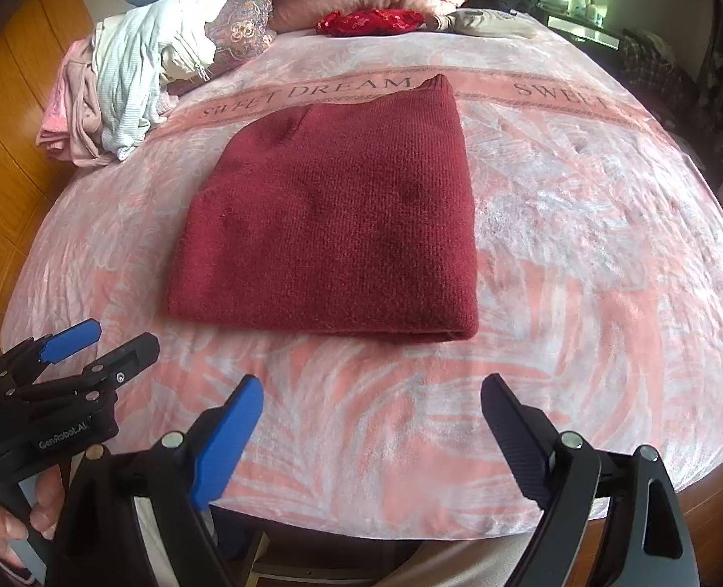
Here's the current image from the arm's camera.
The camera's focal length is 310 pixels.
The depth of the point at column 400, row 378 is 19.8 centimeters.
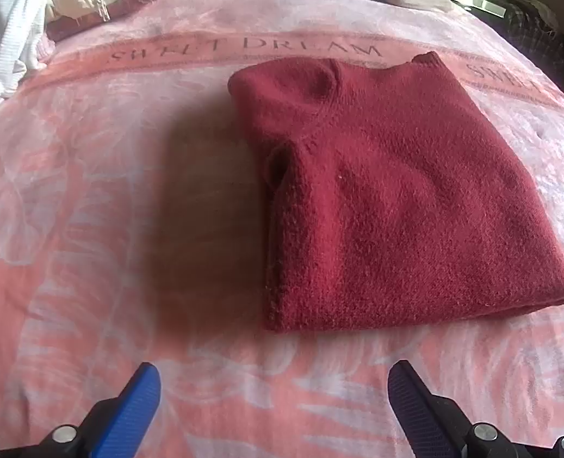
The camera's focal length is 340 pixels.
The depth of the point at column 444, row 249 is 18.2 centimeters.
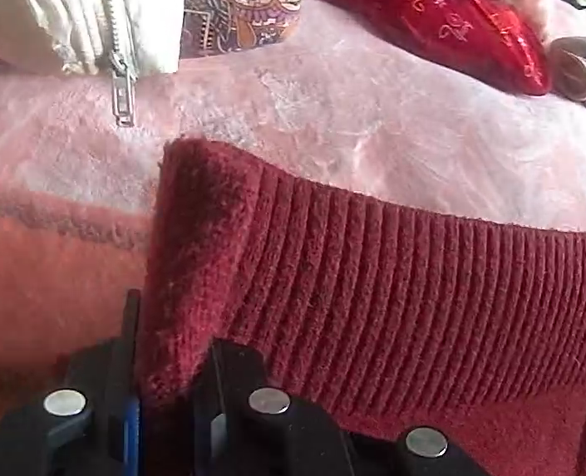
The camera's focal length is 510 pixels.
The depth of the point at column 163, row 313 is 9.5 centimeters.
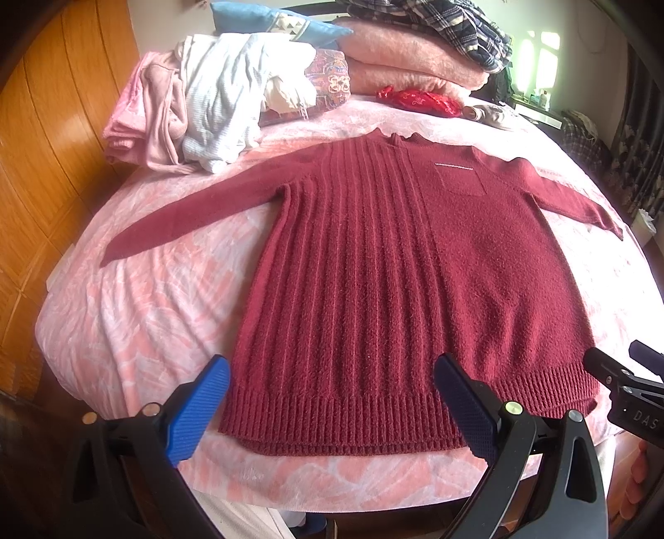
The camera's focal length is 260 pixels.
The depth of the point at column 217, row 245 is 36.4 centimeters.
